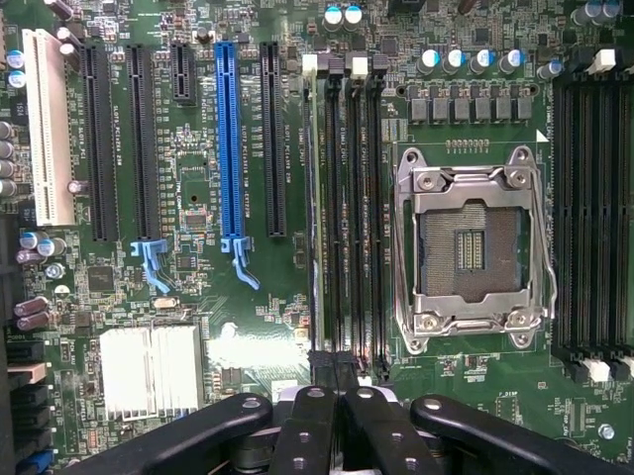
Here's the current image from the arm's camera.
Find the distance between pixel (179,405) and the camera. 7.4 in.
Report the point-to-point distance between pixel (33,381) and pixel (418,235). 7.8 in.
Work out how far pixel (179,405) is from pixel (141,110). 5.6 in.
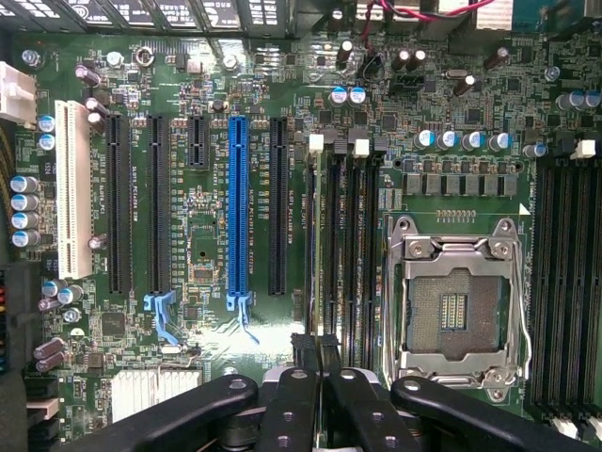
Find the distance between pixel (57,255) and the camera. 7.5 in.
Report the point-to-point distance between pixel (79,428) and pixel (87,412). 0.4 in.
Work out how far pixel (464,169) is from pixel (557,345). 4.4 in.
